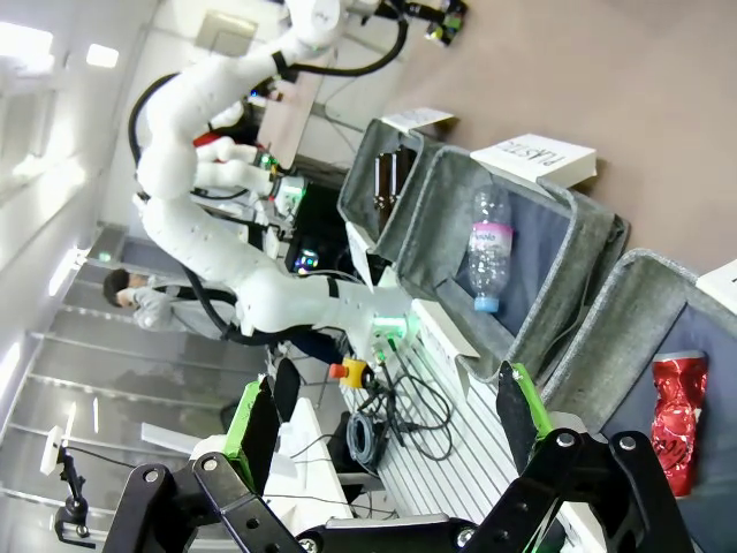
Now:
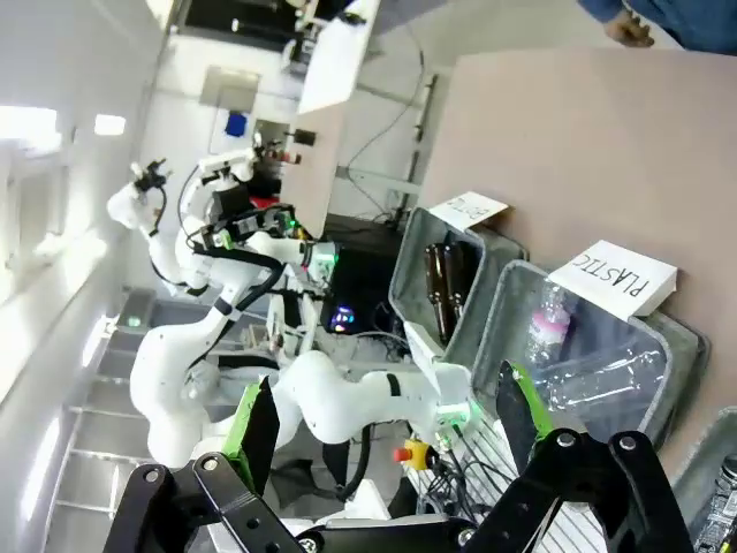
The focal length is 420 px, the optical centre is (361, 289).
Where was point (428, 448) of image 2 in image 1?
[365, 367]
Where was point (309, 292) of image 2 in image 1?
[274, 225]
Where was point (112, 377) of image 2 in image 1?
[77, 307]
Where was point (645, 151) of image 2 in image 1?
[581, 66]
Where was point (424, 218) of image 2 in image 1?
[378, 131]
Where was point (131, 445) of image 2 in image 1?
[89, 374]
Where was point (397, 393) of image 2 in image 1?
[336, 294]
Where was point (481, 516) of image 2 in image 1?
[408, 432]
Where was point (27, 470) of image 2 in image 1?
out of view
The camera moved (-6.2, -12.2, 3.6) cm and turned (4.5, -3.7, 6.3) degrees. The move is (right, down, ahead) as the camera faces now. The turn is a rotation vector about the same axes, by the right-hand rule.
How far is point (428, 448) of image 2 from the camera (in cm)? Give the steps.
Match in image 1: (365, 367)
Lens distortion: too large to triangulate
Estimated depth ≈ 97.3 cm
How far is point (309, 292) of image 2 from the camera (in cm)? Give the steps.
Match in image 1: (274, 225)
Lens distortion: small
With the camera's turn undone = (274, 225) rotated by (-4.5, 3.7, -6.3) degrees = (298, 267)
Parallax in y = 267 - 292 = -25 px
Pixels from centre = 267 - 289 = -22 px
Depth = (focal length × move down - pixels from centre × move ahead) / parallax = (420 × (-12.2) - (-22) × 3.6) / (-25) = (-5124 - (-79.2)) / (-25) = -5044.8 / (-25) = 201.8 cm
